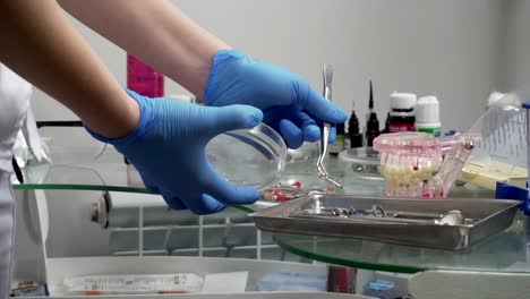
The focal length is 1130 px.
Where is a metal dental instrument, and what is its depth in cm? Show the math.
Location: (384, 216)
Edge pixels: (289, 214), (463, 219)
Apparent size = sqrt((463 - 289)^2 + (219 - 214)^2) = 174 px
Physical size: about 17.3 cm
Distance from the camera = focal length * physical size / apparent size = 1130 * 17.3 / 174 = 112.4 cm
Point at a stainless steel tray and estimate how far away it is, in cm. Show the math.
Location: (394, 230)
Edge pixels: (251, 214), (512, 221)
Apparent size = sqrt((512 - 251)^2 + (221 - 214)^2) = 261 px
Physical size: about 24.8 cm
Distance from the camera = focal length * physical size / apparent size = 1130 * 24.8 / 261 = 107.4 cm
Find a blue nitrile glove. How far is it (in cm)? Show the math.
Location: (185, 152)
Edge pixels: (128, 93), (255, 199)
Apparent size = sqrt((255 - 128)^2 + (199 - 93)^2) = 165 px
Physical size: about 15.3 cm
Distance from the camera = focal length * physical size / apparent size = 1130 * 15.3 / 165 = 104.8 cm
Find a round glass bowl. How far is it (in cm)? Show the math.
Location: (248, 156)
Edge pixels: (206, 153), (284, 159)
Apparent size = sqrt((284 - 206)^2 + (159 - 153)^2) = 78 px
Physical size: about 8.3 cm
Distance from the camera = focal length * physical size / apparent size = 1130 * 8.3 / 78 = 120.2 cm
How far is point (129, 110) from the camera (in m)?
0.990
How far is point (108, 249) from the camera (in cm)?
189.9
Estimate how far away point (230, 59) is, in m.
1.201
